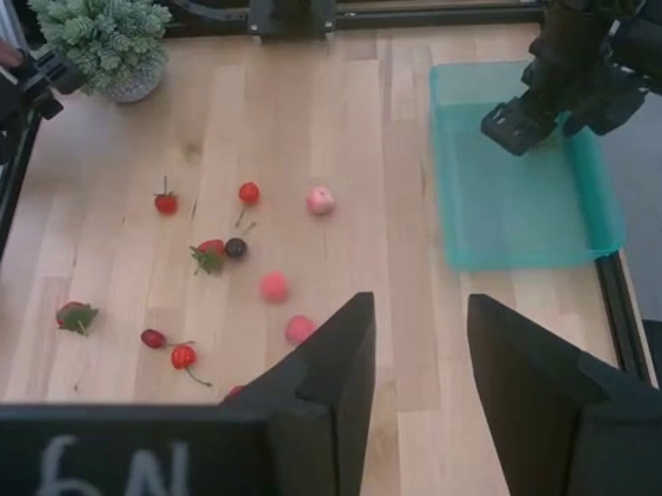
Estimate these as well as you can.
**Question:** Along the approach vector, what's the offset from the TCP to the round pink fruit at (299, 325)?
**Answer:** 13.3 in

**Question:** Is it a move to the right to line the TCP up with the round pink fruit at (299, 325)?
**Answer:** no

